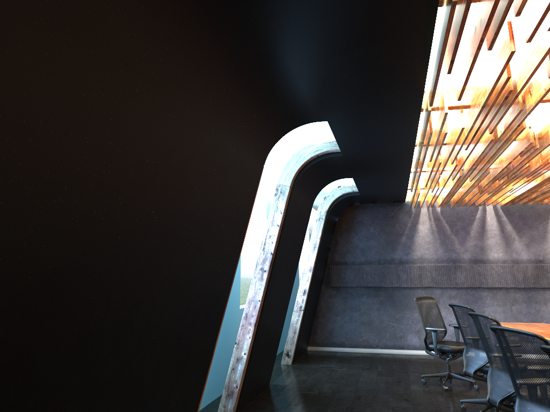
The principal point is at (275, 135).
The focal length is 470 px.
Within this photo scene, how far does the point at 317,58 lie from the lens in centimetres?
327

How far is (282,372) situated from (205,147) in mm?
5936

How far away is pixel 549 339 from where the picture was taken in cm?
564

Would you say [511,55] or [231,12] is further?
[511,55]

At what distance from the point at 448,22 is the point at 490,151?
3510 mm

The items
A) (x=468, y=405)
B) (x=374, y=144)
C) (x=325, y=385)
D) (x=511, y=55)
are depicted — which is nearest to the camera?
(x=511, y=55)

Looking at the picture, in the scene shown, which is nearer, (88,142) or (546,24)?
(88,142)

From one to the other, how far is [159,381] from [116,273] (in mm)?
1252

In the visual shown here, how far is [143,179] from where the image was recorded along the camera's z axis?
8.60 ft

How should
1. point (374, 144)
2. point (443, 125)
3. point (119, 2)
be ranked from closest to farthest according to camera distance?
point (119, 2) < point (443, 125) < point (374, 144)

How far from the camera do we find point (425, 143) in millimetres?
5205

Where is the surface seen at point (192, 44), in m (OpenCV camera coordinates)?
(-0.48, -0.52, 2.70)

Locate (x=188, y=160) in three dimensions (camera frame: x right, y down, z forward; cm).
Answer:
(-57, 17, 310)

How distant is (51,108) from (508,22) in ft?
8.64

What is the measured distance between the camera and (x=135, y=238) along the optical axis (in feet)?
8.72

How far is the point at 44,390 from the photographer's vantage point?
2.17 m

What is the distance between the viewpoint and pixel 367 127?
4.82 m

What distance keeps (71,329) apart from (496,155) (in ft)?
16.3

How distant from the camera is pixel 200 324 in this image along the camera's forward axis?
3841 millimetres

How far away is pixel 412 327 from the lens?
380 inches

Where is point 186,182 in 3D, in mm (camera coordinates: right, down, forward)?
(-590, 310, 3125)

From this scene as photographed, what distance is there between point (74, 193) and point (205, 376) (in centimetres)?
284
